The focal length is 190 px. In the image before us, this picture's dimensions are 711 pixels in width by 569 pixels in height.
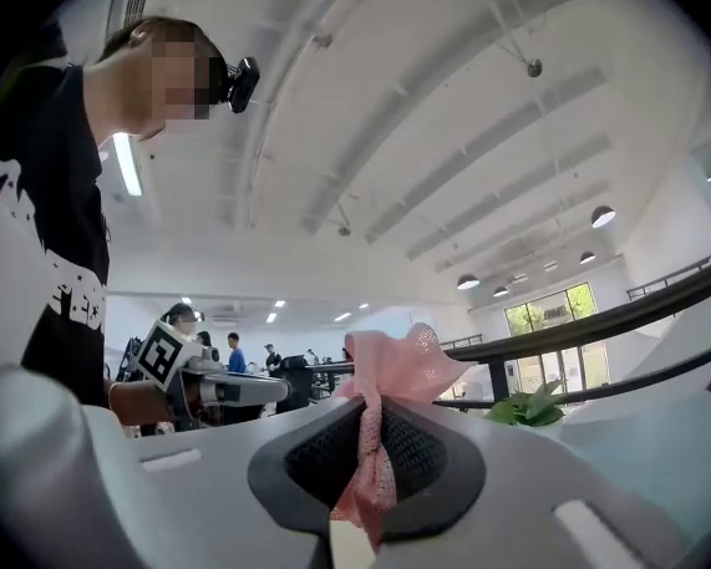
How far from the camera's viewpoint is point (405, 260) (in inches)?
232.56

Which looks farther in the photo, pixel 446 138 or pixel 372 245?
pixel 372 245

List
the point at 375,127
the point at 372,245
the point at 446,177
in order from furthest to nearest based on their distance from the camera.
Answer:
the point at 372,245 → the point at 446,177 → the point at 375,127

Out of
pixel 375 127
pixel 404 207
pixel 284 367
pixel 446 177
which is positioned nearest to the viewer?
pixel 284 367

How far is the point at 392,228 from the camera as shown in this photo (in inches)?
183.02

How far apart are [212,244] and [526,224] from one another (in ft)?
24.848

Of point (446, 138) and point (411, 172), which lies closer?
point (446, 138)

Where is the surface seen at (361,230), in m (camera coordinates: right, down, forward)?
(0.148, -1.357, 4.702)

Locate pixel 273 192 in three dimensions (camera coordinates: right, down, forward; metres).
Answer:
(-1.450, -1.632, 3.064)

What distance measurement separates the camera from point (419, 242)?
5455mm

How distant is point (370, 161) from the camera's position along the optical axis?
2.601 m

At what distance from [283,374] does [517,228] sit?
6501 millimetres

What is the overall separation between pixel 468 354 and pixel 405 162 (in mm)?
3393

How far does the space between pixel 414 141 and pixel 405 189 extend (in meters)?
1.077

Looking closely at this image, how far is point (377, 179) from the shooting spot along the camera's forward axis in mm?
3273

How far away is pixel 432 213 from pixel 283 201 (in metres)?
3.340

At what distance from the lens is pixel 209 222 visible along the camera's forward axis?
3066 millimetres

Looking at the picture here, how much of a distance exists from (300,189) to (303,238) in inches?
47.90

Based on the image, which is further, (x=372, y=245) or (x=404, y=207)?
(x=372, y=245)

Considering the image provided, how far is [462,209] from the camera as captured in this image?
413.5 cm

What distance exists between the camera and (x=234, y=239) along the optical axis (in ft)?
10.913

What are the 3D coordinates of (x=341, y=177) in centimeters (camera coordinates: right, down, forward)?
(-25.1, -184.7, 305.1)

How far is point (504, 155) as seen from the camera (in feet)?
8.528
